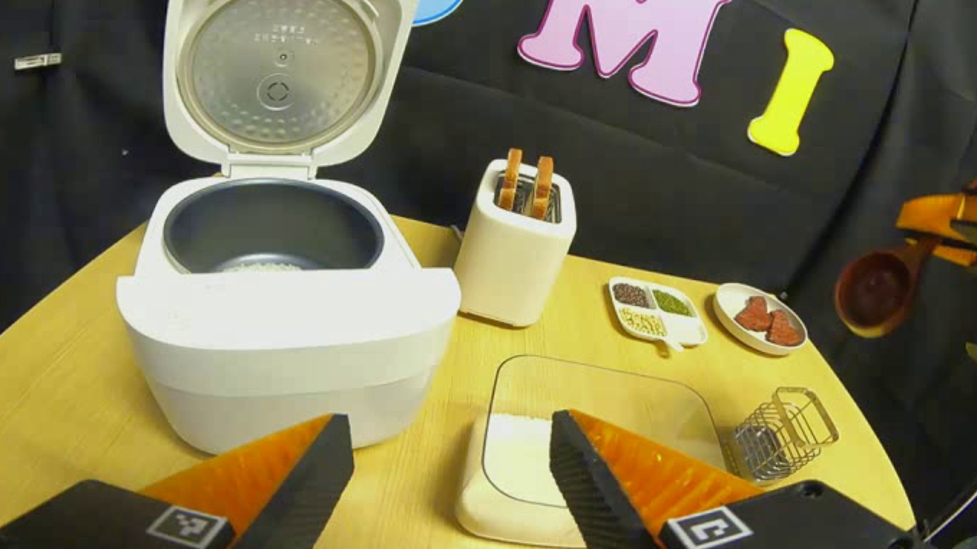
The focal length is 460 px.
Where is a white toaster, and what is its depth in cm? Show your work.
Position in the image: (513, 250)
Edges: (466, 223), (567, 255)
Size in pixels = √((567 − 466)² + (255 − 223)²) = 106 px
Actual size ≈ 12.6 cm
Distance = focal length × actual size ÷ size in pixels = 460 × 12.6 ÷ 106 = 54.7 cm
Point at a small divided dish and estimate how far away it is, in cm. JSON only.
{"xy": [655, 308], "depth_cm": 64.7}
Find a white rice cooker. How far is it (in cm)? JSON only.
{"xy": [286, 334], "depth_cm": 23.5}
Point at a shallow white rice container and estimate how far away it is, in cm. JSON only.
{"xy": [516, 463], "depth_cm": 35.1}
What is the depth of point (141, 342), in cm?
21.2
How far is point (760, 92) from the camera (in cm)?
70.3
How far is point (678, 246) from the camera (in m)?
0.849
